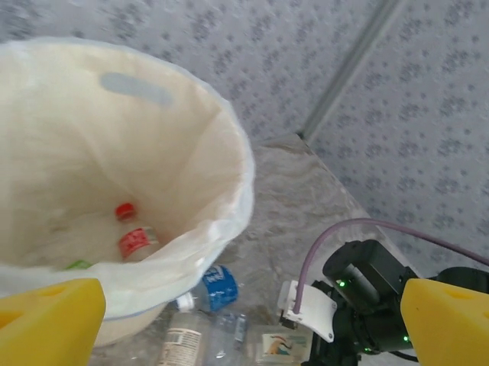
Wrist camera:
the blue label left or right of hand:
Left
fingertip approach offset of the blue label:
27 cm
